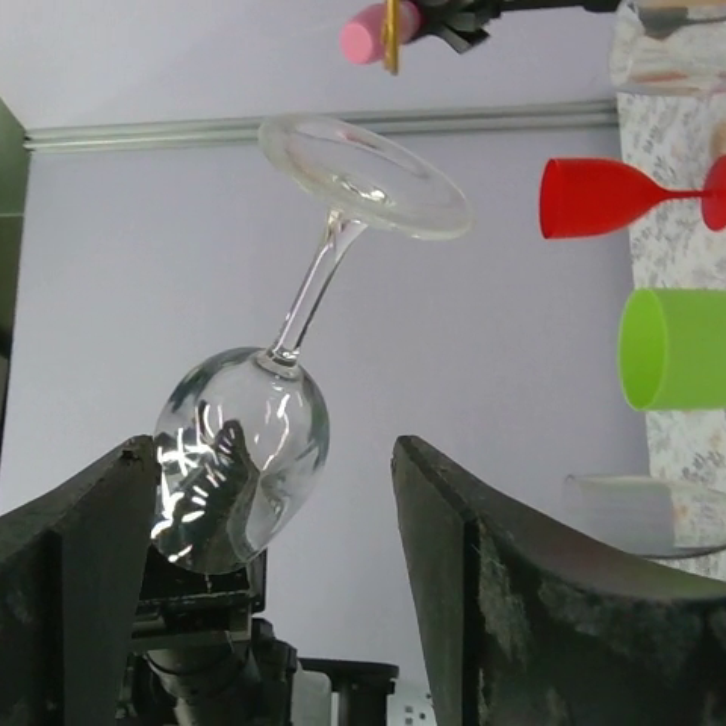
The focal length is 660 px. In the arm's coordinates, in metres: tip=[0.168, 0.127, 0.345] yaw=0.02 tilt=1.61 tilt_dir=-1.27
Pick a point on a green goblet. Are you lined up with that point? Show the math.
Green goblet: pixel (719, 348)
Where the gripper would land if it went straight down: right of the picture
Offset right in the picture ≈ 0.239 m (measured in the arm's xy plane; from this camera angle, the point appears left of the landing spot)
Offset up in the picture ≈ -0.124 m
Picture right, in the arm's axes = (cos(yaw), sin(yaw)) = (cos(0.02), sin(0.02)) = (1.000, 0.020)
Picture up, in the arm's axes = (-sin(yaw), cos(yaw)) = (-0.020, 1.000)
Move = offset right × picture right + offset up × picture up = 0.239 × (1.000, 0.020) + (-0.124) × (-0.020, 1.000) = (0.241, -0.119) m
Target = tip + move = (0.168, 0.127) + (0.241, -0.119) = (0.409, 0.008) m
Length of the move = √(0.241² + (-0.119)²) = 0.269 m
Lined up (within 0.02 m)? 0.269 ≥ 0.02, so no
